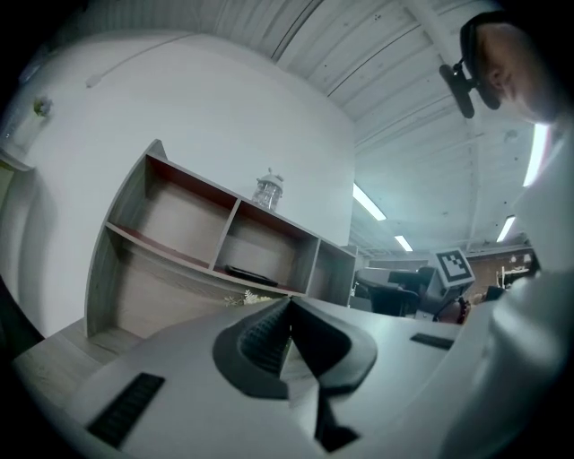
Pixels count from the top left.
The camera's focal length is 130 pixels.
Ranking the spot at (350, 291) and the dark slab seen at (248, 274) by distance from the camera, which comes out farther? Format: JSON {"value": "spot at (350, 291)"}
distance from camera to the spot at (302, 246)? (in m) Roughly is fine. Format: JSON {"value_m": 0.56}
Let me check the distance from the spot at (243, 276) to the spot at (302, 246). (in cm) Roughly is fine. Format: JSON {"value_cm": 27}
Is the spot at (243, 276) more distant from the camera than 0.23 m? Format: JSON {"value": true}
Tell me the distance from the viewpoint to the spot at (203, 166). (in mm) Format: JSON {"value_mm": 442}
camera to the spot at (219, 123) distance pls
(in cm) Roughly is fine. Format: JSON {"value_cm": 49}
